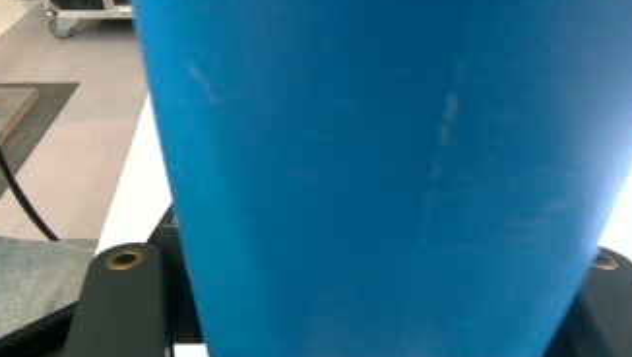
Input: Check whether the distance from the camera to the point at (x=448, y=72) is below 2 cm.
Options: No | Yes
Output: No
Input: How far would I have to move to get from the point at (x=377, y=352) to the point at (x=61, y=297) in a straight line?
Options: 312.8 cm | 67.3 cm | 145.1 cm | 31.2 cm
Output: 31.2 cm
Input: Tell me the distance between the camera and the point at (x=377, y=352).
Options: 6.1 cm | 3.2 cm | 1.7 cm | 0.9 cm
Output: 6.1 cm
Input: How far away does the point at (x=51, y=136) sit from the point where this was shot?
Options: 15.4 cm | 31.4 cm | 64.0 cm | 130.5 cm
Output: 130.5 cm
Input: How much more remote from the camera is the point at (x=88, y=222) than the point at (x=411, y=61)?
Options: 153.8 cm | 102.0 cm
Output: 102.0 cm
